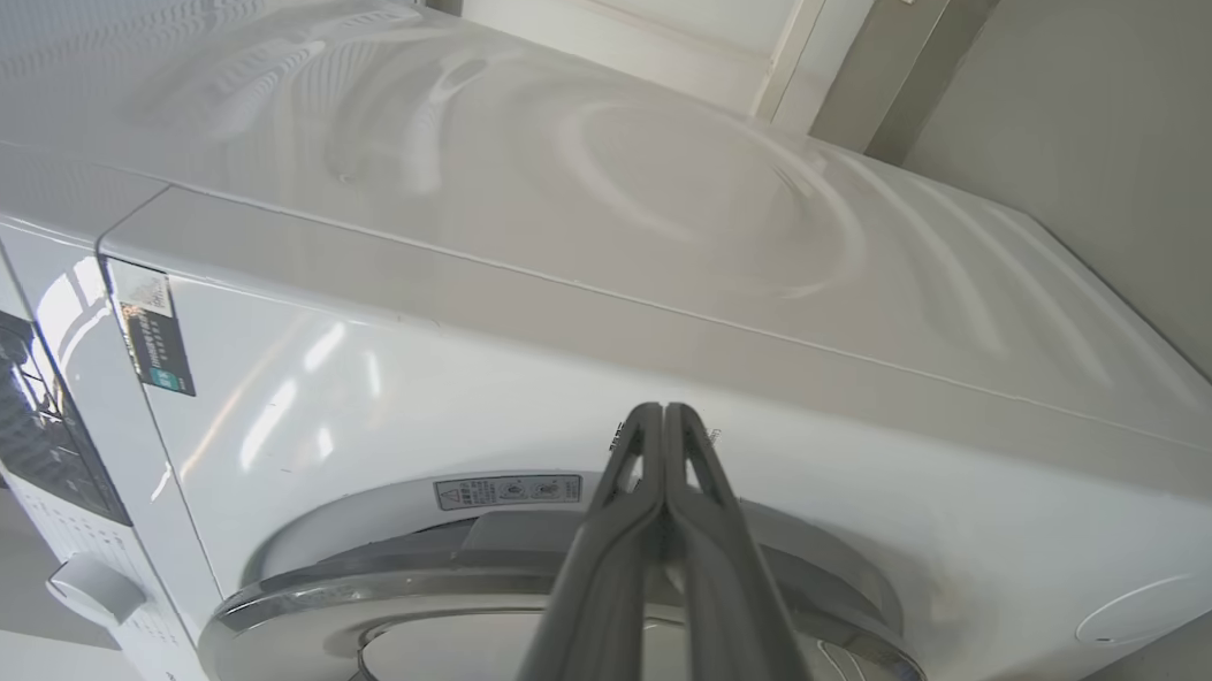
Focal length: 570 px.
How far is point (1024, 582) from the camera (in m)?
0.319
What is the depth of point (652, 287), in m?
0.283
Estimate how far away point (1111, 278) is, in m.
0.559
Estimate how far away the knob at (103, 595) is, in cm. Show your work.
True size ≈ 5.3 cm
Endpoints: (60, 566), (131, 615)
Apparent size = sqrt((131 - 60)^2 + (615 - 566)^2) = 86 px
Distance from the camera = focal length * true size / apparent size = 570 * 5.3 / 86 = 35.1 cm
